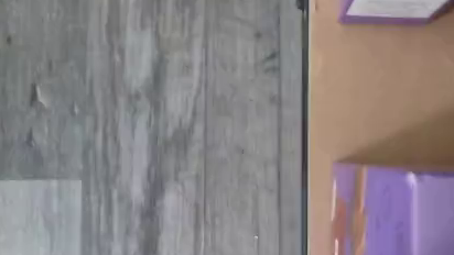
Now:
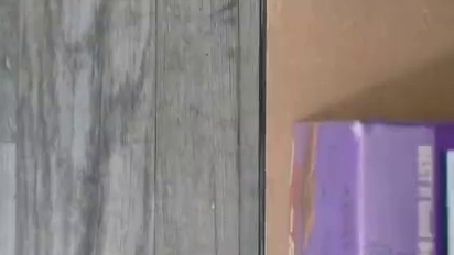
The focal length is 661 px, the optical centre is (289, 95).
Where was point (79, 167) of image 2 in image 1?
[138, 202]
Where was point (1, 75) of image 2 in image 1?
[70, 119]
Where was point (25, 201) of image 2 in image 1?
[90, 232]
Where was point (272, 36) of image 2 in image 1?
[314, 87]
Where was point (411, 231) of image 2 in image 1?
[451, 253]
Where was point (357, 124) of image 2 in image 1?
[410, 174]
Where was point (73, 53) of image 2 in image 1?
[133, 100]
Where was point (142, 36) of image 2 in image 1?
[194, 84]
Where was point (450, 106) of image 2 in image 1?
out of view
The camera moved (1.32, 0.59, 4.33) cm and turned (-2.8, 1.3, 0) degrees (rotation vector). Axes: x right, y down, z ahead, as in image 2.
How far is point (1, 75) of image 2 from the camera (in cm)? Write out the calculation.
In image 1: (70, 119)
Lens distortion: small
Corrected for the turn = (70, 119) rotated by (2.8, -1.3, 0) degrees = (53, 87)
Shift in x = 53 - 1 = 52 px
Pixels from centre = 53 - 289 = -236 px
Depth = (focal length * move right - pixels from centre * move ahead) / shift = (661 * 1.32 - (-236) * 4.33) / 52 = (872.52 - (-1021.88)) / 52 = 1894.4 / 52 = 36.4 cm
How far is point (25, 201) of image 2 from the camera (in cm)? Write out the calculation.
In image 1: (90, 232)
Lens distortion: small
Corrected for the turn = (90, 232) rotated by (2.8, -1.3, 0) degrees = (75, 199)
Shift in x = 75 - 25 = 50 px
Pixels from centre = 75 - 289 = -214 px
Depth = (focal length * move right - pixels from centre * move ahead) / shift = (661 * 1.32 - (-214) * 4.33) / 50 = (872.52 - (-926.62)) / 50 = 1799.14 / 50 = 36.0 cm
